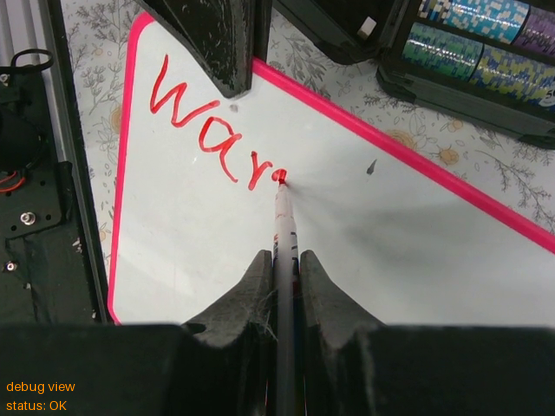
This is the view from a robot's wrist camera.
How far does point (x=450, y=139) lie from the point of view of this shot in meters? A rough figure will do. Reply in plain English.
0.40 meters.
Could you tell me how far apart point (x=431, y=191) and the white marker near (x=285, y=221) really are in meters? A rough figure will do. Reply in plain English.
Just about 0.07 meters.
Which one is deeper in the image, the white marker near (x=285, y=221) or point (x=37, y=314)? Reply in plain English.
I think point (x=37, y=314).
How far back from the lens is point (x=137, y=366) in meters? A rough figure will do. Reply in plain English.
Looks like 0.03 meters.
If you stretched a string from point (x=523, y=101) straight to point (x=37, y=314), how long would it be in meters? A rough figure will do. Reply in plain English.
Roughly 0.53 meters.
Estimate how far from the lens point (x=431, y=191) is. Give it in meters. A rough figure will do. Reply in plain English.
Approximately 0.17 meters.
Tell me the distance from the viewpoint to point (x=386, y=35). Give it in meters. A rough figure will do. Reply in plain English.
0.37 meters.
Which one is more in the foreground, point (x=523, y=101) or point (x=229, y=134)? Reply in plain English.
Closer: point (x=229, y=134)
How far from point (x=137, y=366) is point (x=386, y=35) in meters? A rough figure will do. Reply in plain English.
It comes to 0.40 meters.
